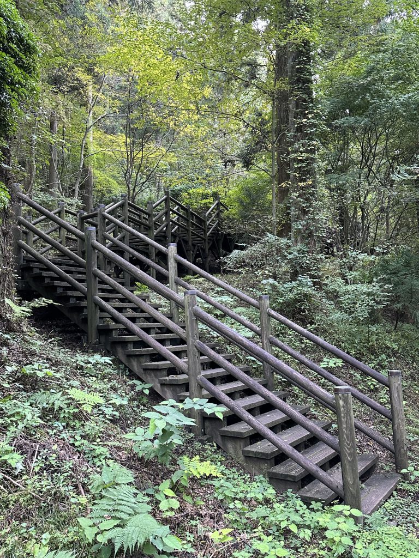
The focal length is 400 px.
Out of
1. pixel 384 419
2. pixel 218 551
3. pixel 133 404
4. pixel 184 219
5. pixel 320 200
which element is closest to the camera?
pixel 218 551

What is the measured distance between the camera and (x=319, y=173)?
29.5 ft

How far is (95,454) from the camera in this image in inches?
124

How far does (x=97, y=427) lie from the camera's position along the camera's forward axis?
3.48 meters

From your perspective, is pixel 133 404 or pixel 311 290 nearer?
pixel 133 404

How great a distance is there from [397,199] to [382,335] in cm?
336

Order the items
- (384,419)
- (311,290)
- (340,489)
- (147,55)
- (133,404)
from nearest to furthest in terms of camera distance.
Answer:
(340,489)
(133,404)
(384,419)
(311,290)
(147,55)

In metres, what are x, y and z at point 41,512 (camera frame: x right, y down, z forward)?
(-1.07, 1.49, 2.54)

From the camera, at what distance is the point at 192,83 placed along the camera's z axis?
35.8 ft

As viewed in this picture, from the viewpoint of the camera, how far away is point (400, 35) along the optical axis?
941 centimetres

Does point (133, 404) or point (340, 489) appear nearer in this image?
point (340, 489)

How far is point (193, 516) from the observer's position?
3000 mm

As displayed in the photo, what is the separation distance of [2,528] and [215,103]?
13278 mm

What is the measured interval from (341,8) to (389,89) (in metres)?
2.13

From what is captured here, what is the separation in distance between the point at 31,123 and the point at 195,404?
27.6 feet

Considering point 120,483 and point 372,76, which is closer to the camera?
point 120,483

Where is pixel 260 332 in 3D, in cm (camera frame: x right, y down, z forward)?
(71, 75, 553)

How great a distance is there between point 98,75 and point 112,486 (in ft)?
48.8

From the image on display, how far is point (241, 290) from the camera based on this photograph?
340 inches

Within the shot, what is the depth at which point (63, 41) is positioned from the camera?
12.3 m

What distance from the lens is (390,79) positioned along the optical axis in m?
8.77

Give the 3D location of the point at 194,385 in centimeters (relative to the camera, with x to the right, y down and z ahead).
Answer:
(-16, 113, 422)

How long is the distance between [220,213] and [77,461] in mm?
12878
